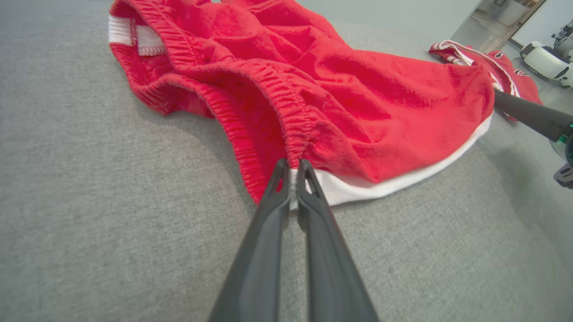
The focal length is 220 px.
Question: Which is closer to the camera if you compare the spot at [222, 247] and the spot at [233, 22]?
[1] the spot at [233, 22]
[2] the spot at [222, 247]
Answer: 2

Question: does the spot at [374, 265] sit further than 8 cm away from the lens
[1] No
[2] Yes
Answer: 2

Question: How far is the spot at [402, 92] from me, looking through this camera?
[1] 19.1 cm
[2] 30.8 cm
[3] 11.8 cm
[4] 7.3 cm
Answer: 1

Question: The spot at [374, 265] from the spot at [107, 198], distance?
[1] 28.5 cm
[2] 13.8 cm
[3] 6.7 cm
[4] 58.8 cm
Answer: 2

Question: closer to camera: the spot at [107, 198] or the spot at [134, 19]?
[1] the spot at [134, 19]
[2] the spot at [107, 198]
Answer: 2

